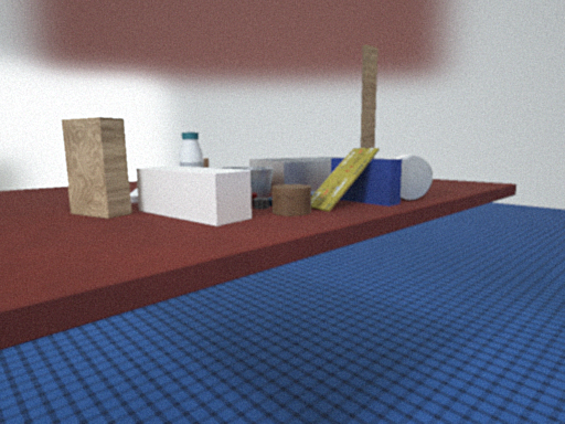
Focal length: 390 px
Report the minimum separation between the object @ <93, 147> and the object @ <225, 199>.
2.3 centimetres
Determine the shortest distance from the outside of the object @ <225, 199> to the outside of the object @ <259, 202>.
6.6 centimetres
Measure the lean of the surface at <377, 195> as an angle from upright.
0 deg
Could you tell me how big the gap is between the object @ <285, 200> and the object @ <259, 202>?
2.5 centimetres
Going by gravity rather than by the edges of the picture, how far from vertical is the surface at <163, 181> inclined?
0 deg
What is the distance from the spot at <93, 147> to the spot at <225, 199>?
22.4 centimetres
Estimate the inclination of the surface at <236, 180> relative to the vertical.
0 deg
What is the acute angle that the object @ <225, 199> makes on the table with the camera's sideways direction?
40 deg
